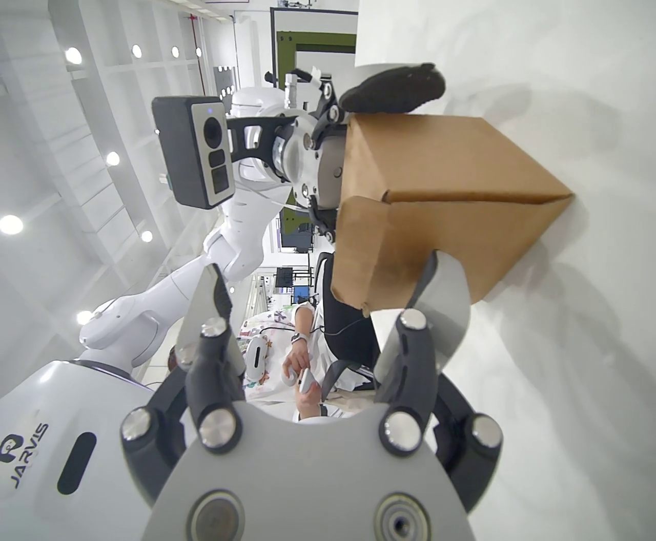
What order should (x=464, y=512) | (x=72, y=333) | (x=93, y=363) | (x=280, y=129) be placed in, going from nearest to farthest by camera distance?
(x=464, y=512)
(x=280, y=129)
(x=93, y=363)
(x=72, y=333)

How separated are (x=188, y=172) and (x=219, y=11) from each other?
20.272 ft

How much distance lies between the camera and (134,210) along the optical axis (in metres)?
4.195

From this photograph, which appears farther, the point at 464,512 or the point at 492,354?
the point at 492,354

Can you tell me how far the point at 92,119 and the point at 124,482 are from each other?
516.4 cm

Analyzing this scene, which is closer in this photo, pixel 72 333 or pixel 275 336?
pixel 275 336

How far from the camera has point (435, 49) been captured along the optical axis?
0.181 metres

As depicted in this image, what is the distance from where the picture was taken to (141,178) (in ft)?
13.228

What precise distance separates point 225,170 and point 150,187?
5.228 metres

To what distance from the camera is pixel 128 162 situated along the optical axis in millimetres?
3800

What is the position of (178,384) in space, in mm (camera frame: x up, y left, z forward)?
(-41, 48, 75)

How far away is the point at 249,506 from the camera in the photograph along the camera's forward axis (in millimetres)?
44

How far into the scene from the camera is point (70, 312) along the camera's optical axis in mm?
3219

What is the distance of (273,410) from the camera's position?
846mm

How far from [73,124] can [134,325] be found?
4665 millimetres

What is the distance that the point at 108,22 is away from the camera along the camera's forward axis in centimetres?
308.5

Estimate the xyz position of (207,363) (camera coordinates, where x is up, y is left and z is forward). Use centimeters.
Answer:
(-3.2, 3.5, 7.0)

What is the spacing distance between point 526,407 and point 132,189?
17.520 ft

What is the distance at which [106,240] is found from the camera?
3720 millimetres

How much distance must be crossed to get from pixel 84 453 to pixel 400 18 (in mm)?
618

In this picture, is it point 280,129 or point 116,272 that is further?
point 116,272

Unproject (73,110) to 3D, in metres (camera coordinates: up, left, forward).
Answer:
(2.071, 3.625, 3.099)

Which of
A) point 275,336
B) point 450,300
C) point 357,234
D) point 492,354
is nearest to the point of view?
point 450,300
